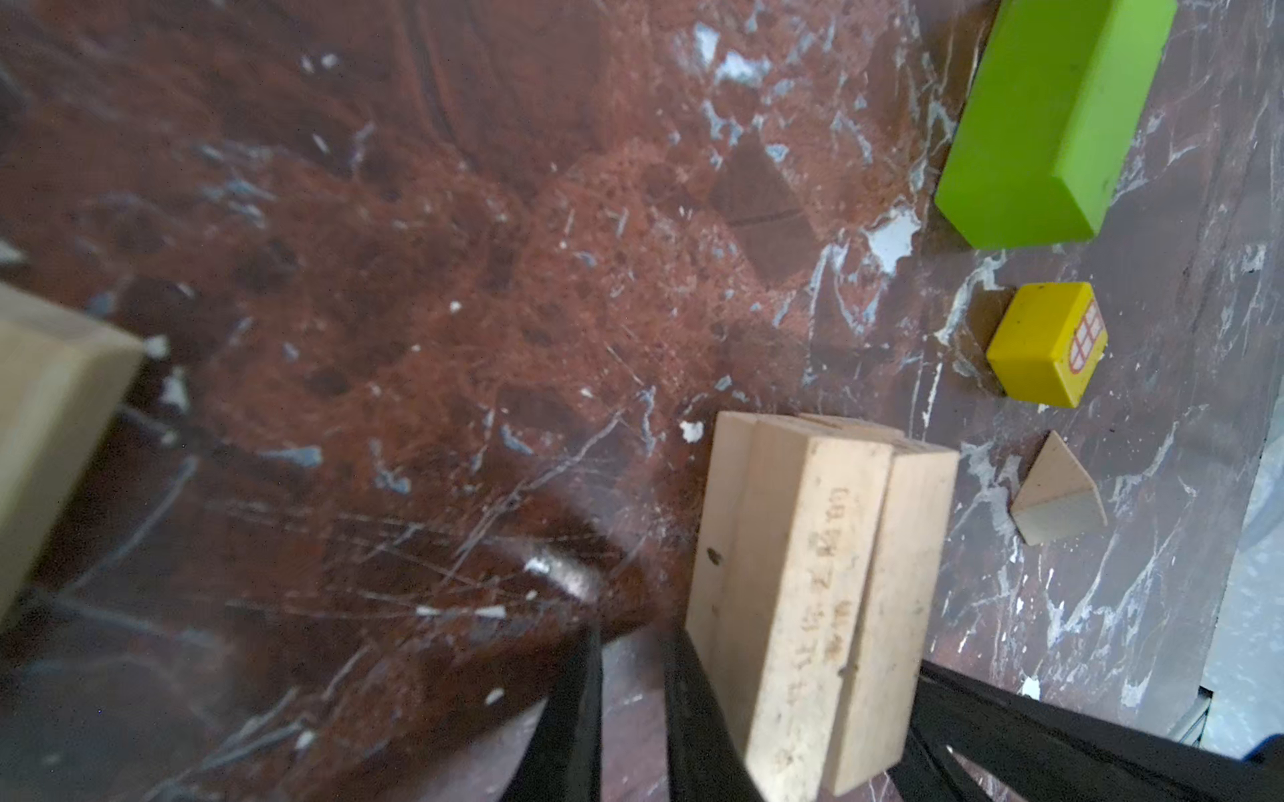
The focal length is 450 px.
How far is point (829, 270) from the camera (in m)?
0.12
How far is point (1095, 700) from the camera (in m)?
0.28
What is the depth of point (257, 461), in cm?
6.6
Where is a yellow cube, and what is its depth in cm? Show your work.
Location: (1042, 343)
Edge pixels: (1002, 318), (1098, 363)
Apparent size = sqrt((1098 - 1002)^2 + (363 - 318)^2) = 106 px
Actual size ≈ 3.4 cm
Depth = focal length * actual size / apparent size = 450 * 3.4 / 106 = 14.4 cm
